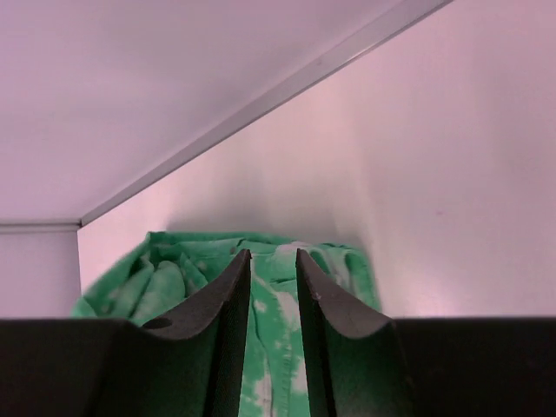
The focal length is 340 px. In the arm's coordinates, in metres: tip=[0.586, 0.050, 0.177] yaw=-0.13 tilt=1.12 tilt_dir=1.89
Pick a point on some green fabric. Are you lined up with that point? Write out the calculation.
Green fabric: at (170, 265)
Spot straight below the gripper: (419, 248)
Offset right in the picture ≈ -0.253 m
Offset up in the picture ≈ -0.020 m
Picture right, in the arm's axes = (cos(yaw), sin(yaw)) = (cos(-0.13), sin(-0.13)) = (0.992, -0.130)
Picture up, in the arm's axes = (-sin(yaw), cos(yaw)) = (0.130, 0.992)
Move = offset right · picture right + offset up · picture up = -0.253 · (0.992, -0.130) + (-0.020) · (0.130, 0.992) = (-0.254, 0.013) m
Goal = tip + move = (0.586, 0.050) + (-0.254, 0.013) = (0.332, 0.063) m
Length of the move = √((-0.254)² + 0.013²) = 0.254 m
Lined up (within 0.02 m)? 0.254 ≥ 0.02, so no
